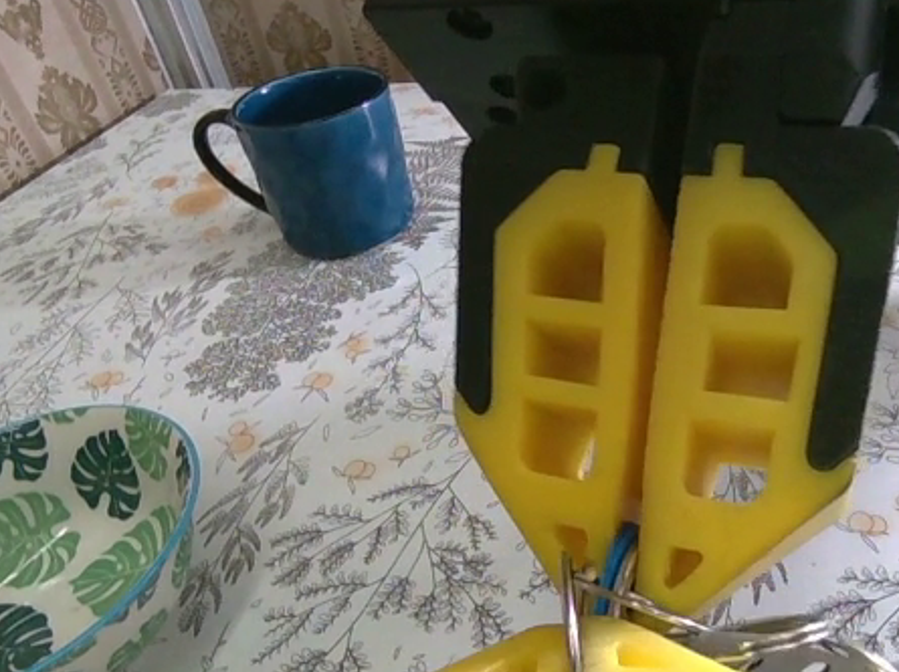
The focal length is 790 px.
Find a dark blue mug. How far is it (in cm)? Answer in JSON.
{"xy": [318, 130], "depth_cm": 40.9}
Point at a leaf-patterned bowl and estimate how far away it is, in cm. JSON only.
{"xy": [47, 523], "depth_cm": 29.8}
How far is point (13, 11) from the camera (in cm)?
60.4
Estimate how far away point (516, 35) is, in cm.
10.9
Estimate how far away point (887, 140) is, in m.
0.09
